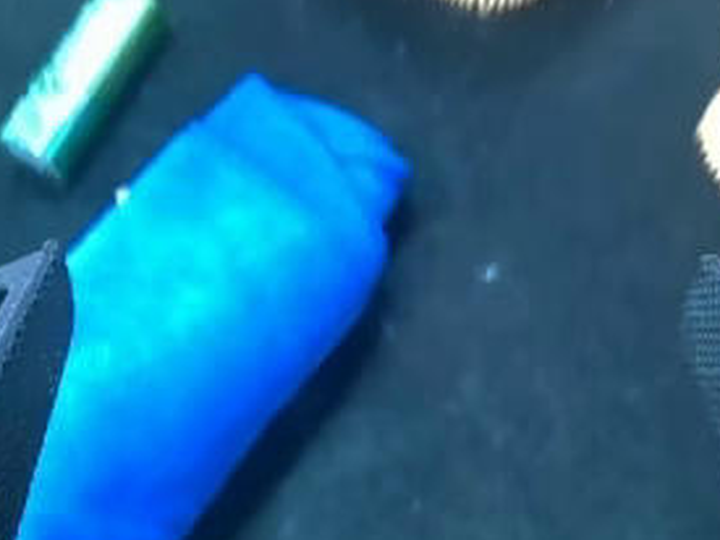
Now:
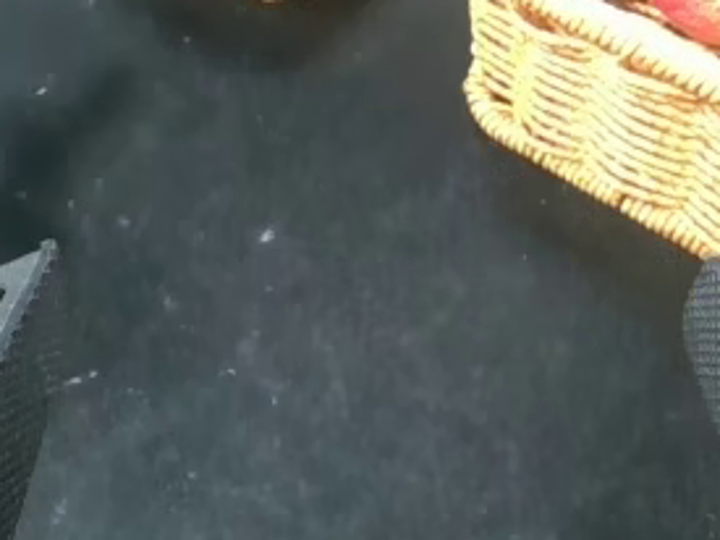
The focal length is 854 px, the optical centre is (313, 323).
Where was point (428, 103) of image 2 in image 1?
[656, 143]
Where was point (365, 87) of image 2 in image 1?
[590, 120]
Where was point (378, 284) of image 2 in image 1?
[604, 333]
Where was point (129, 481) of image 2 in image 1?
[354, 506]
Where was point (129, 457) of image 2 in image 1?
[353, 482]
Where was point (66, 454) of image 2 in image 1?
[291, 473]
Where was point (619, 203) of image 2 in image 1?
out of view
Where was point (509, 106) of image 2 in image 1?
out of view
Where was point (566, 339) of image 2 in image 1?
out of view
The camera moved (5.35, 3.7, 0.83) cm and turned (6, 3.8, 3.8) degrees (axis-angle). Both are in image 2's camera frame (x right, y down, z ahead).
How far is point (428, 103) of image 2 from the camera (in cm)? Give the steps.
In image 1: (656, 143)
Lens distortion: small
With the camera's turn undone = (656, 143) rotated by (-6, -3.8, -3.8) degrees = (577, 218)
Parallax in x = 577 - 428 = 149 px
Pixels from centre = 577 - 313 = 264 px
Depth = (focal length × move right - pixels from centre × move ahead) / parallax = (854 × 5.35 - 264 × 0.83) / 149 = (4568.9 - 219.12) / 149 = 4349.78 / 149 = 29.2 cm
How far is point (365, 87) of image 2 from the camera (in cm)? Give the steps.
In image 1: (590, 120)
Lens distortion: small
With the camera's turn undone = (590, 120) rotated by (-6, -3.8, -3.8) degrees = (513, 200)
Parallax in x = 513 - 365 = 148 px
Pixels from centre = 513 - 313 = 200 px
Depth = (focal length × move right - pixels from centre × move ahead) / parallax = (854 × 5.35 - 200 × 0.83) / 148 = (4568.9 - 166) / 148 = 4402.9 / 148 = 29.7 cm
